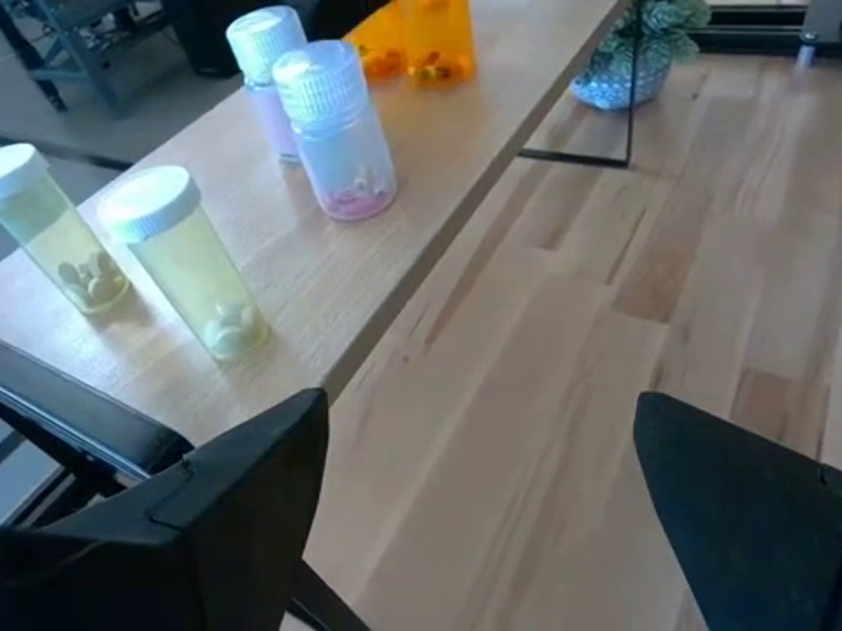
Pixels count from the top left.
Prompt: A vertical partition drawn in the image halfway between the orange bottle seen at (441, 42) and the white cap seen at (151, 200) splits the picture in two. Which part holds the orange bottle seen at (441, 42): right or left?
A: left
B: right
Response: B

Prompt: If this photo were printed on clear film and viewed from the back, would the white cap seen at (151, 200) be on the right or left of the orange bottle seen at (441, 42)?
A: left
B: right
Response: B

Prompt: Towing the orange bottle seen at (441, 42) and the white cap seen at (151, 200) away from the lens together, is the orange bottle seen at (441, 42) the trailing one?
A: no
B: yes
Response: A

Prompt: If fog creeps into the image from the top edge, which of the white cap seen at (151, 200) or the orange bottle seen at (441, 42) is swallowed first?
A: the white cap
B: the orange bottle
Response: B

